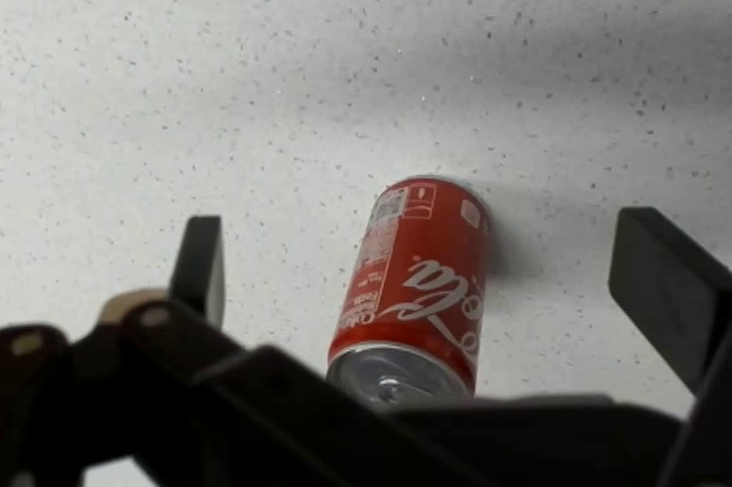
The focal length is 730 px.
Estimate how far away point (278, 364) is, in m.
0.097
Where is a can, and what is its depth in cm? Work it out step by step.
Pixel: (409, 325)
Opposite edges: (349, 284), (482, 298)
Apparent span = sqrt((482 - 349)^2 + (298 - 284)^2) = 134 px
Real span: about 5.3 cm
Distance from the camera = focal length * real span / apparent span = 730 * 5.3 / 134 = 28.9 cm
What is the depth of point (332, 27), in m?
0.310
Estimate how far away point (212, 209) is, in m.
0.389
